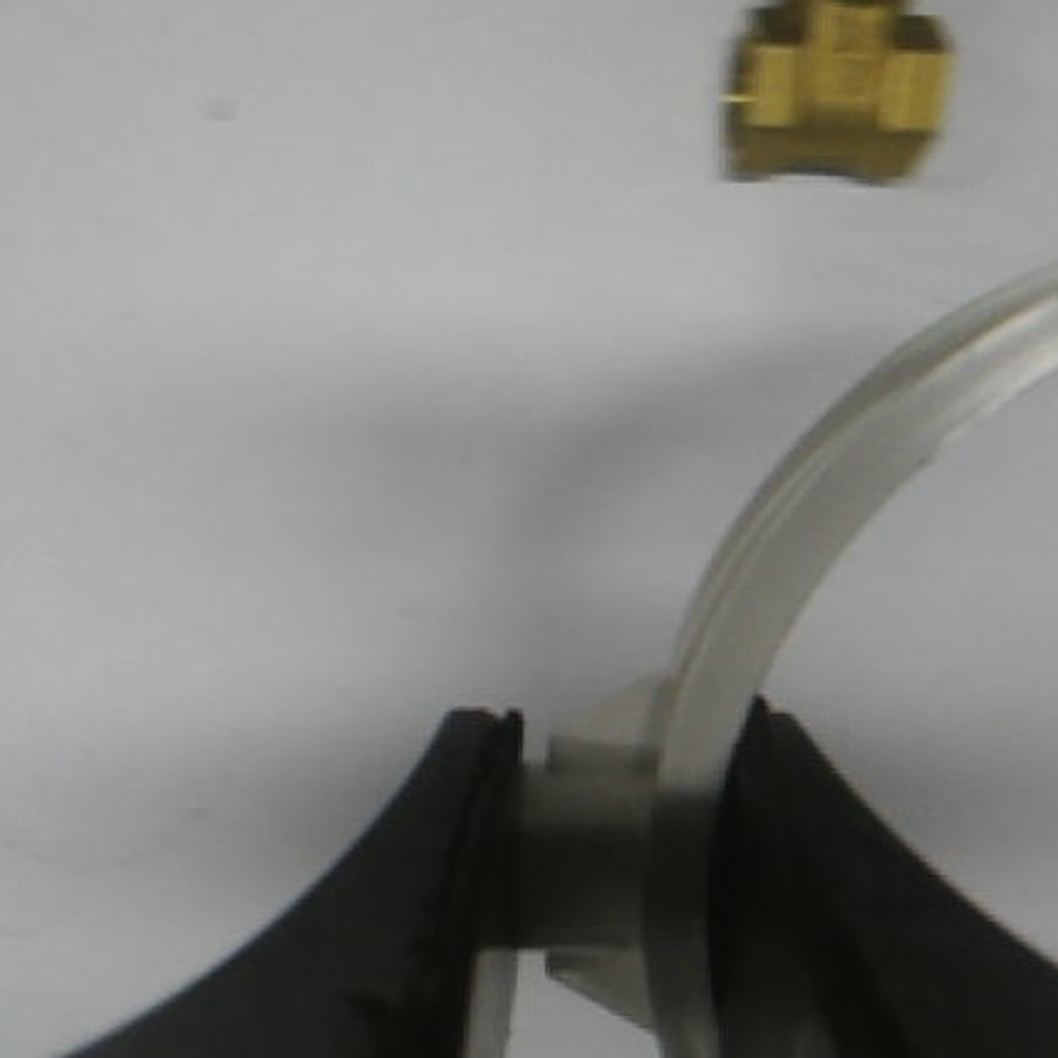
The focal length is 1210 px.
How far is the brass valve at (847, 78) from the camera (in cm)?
20.7
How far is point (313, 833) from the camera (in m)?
0.221
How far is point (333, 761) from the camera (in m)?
0.221
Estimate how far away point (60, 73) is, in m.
0.214
